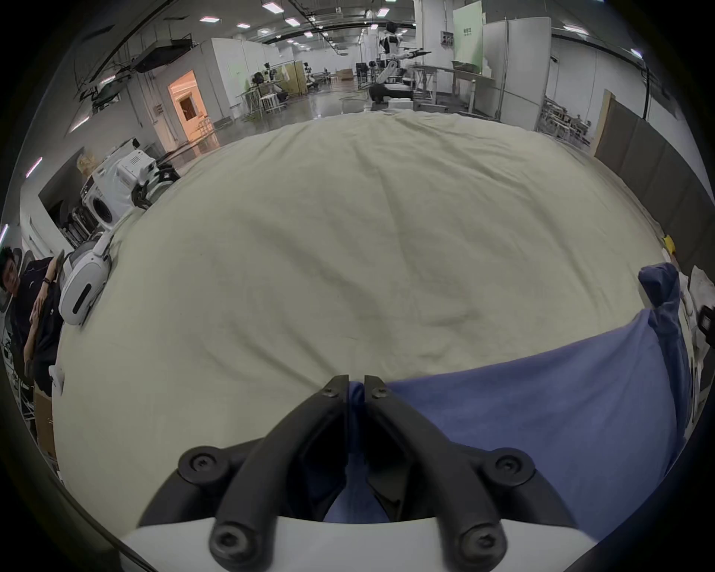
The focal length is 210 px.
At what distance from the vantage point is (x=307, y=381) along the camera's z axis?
11.2 cm

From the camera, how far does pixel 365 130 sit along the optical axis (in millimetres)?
344

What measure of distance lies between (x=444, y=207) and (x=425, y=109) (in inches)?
136.20

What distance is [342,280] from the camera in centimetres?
15.0

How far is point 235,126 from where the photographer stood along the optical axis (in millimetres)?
3328

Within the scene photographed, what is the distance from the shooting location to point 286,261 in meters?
0.164

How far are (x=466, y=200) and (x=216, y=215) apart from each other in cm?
30.2

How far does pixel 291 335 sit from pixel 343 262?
66mm

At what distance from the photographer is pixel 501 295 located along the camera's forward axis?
132mm

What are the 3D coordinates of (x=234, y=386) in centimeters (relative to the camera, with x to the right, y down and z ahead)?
(-8.0, 6.5, 11.1)

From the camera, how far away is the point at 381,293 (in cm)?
14.1

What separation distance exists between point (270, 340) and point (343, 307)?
54mm

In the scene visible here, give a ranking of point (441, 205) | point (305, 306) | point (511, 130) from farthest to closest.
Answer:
point (511, 130)
point (441, 205)
point (305, 306)

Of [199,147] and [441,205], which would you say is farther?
[199,147]

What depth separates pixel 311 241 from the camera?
0.574ft

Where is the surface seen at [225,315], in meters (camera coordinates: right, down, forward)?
(-0.102, 0.023, 0.141)

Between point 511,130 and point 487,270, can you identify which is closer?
point 487,270

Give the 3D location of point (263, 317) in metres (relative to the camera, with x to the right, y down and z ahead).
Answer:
(-0.066, 0.021, 0.138)

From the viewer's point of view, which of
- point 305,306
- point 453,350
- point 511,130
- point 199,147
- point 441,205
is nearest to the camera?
point 453,350

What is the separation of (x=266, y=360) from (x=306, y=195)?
178mm

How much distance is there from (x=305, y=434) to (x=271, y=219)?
0.648 ft

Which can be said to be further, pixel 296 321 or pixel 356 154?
pixel 356 154

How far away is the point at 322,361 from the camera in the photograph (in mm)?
119
